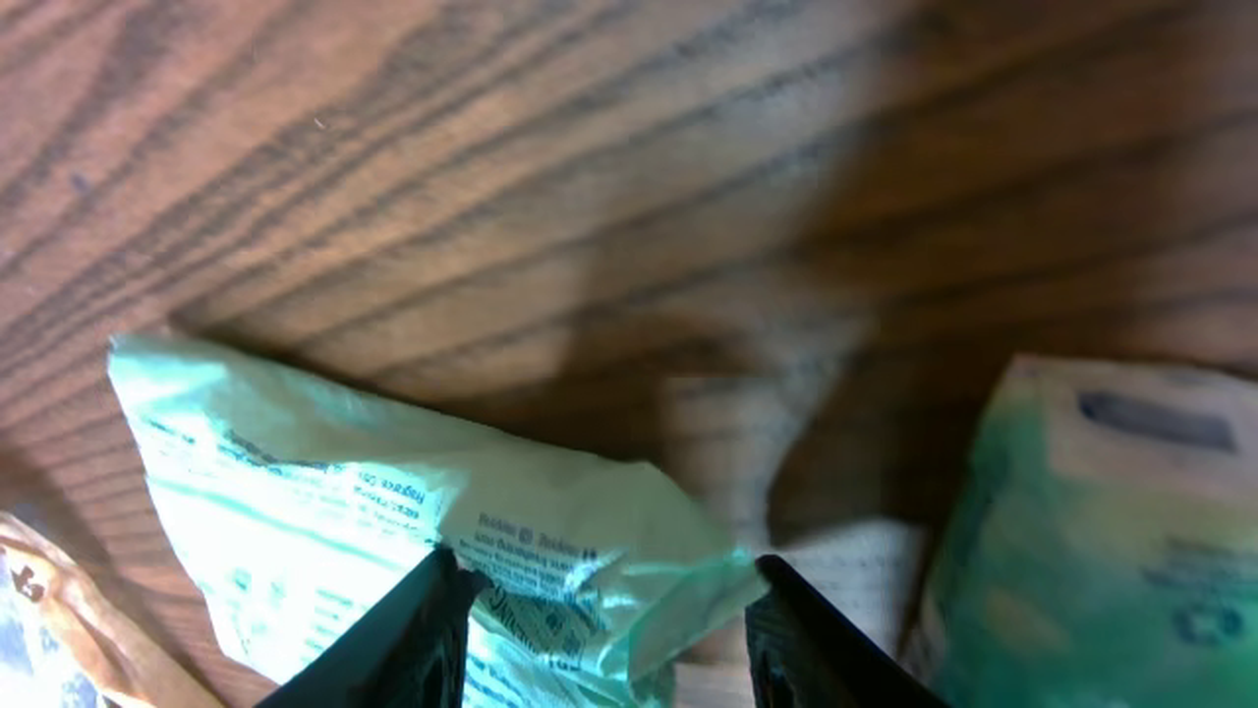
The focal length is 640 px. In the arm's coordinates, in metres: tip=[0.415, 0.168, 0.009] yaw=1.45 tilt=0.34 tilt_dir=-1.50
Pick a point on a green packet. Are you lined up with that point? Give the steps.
Green packet: pixel (317, 478)
Where the gripper would land: (622, 585)
Offset right in the picture ~ -0.052 m
Offset up in the picture ~ 0.008 m
Picture right, in the arm's axes = (cos(yaw), sin(yaw)) = (cos(1.45), sin(1.45)) = (0.121, 0.993)
Picture up, in the arm's axes = (-sin(yaw), cos(yaw)) = (-0.993, 0.121)
Move = offset right * picture right + offset up * picture up = -0.052 * (0.121, 0.993) + 0.008 * (-0.993, 0.121) = (-0.014, -0.051) m
Target = tip + move = (0.415, 0.168) + (-0.014, -0.051) = (0.401, 0.117) m
Distance to move = sqrt((-0.014)**2 + (-0.051)**2) = 0.053 m
Lined up (within 0.02 m)? 0.053 >= 0.02, so no
